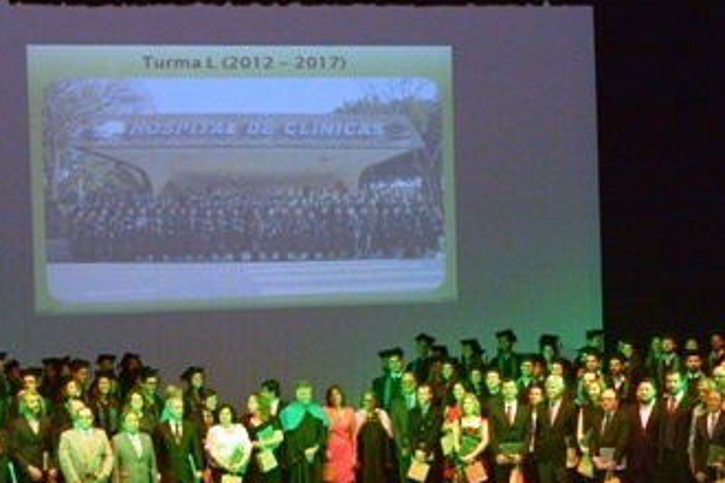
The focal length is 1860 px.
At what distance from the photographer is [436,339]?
18071mm

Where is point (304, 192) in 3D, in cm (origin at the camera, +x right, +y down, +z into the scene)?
(-54, -45, 1721)

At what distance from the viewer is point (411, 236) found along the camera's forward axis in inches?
697

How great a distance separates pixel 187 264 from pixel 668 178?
5151mm

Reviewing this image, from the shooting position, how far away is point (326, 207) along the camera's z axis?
1728 cm

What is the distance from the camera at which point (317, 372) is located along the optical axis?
17865 millimetres

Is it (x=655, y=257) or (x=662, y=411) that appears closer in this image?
(x=662, y=411)

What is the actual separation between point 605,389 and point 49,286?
16.7 feet

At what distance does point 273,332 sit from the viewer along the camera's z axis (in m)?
17.7

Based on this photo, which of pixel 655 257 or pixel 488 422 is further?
pixel 655 257

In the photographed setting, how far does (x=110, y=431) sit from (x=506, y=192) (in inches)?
196

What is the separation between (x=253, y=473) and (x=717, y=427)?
154 inches

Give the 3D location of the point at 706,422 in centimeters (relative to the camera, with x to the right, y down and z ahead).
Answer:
(283, 149, 1526)

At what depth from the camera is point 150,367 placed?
17178mm

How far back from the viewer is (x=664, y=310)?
18949mm

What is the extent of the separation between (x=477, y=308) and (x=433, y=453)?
236 centimetres

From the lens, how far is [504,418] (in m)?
15.9

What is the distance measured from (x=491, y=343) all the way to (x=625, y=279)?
1.64 m

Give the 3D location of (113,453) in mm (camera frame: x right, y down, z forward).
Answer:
(-1972, 1676, 14650)

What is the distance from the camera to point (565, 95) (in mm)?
18534
